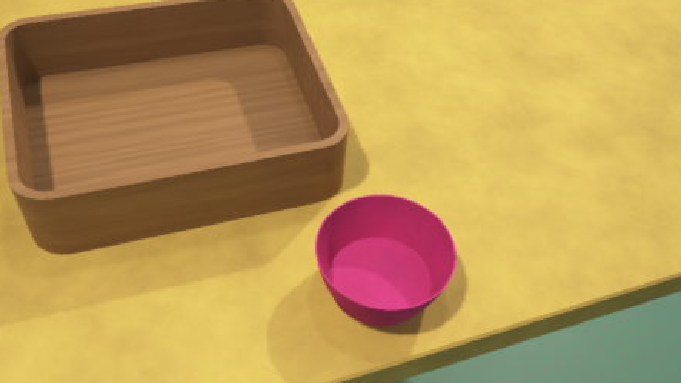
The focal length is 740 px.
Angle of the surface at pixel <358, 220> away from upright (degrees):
17 degrees
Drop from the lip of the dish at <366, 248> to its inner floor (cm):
3 centimeters
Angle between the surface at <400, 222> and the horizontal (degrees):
73 degrees
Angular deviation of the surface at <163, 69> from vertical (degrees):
90 degrees
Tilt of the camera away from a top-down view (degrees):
41 degrees
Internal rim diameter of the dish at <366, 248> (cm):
9 centimeters
